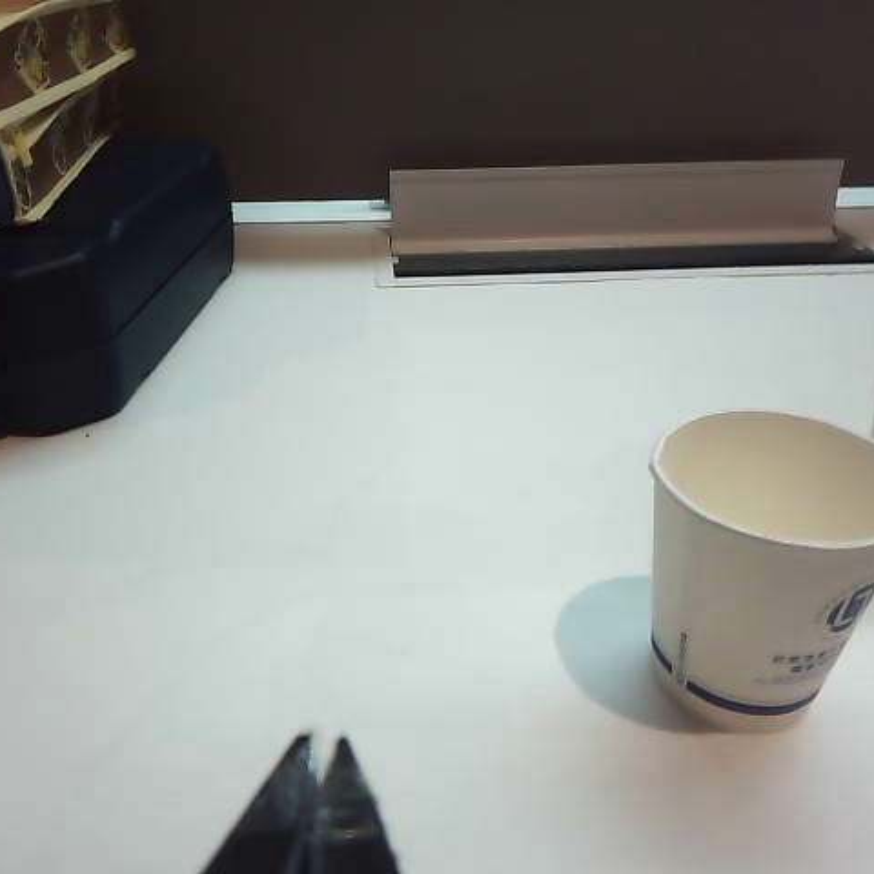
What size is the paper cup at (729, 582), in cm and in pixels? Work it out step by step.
Actual size ≈ 10.0 cm
Opposite edges: (665, 687), (826, 425)
Apparent size = √((826 − 665)² + (687 − 425)²) = 308 px
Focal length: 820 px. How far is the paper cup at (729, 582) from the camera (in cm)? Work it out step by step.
Depth = focal length × actual size ÷ apparent size = 820 × 10.0 ÷ 308 = 26.6 cm
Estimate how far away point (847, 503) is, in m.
0.26
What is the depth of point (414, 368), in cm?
49.1
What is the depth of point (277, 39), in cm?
63.5
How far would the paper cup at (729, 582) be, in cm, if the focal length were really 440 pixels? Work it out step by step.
Depth = focal length × actual size ÷ apparent size = 440 × 10.0 ÷ 308 = 14.3 cm
